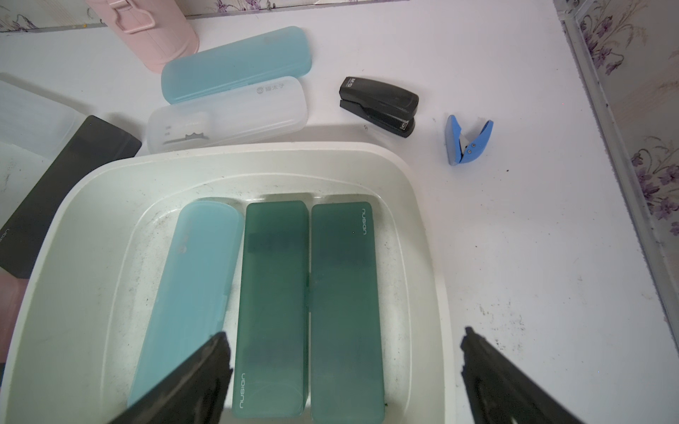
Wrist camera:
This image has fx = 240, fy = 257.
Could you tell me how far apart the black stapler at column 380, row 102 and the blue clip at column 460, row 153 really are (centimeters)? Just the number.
11.3
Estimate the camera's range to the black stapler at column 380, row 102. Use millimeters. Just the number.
290
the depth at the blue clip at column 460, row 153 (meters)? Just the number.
0.286
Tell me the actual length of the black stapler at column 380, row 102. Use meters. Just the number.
0.101
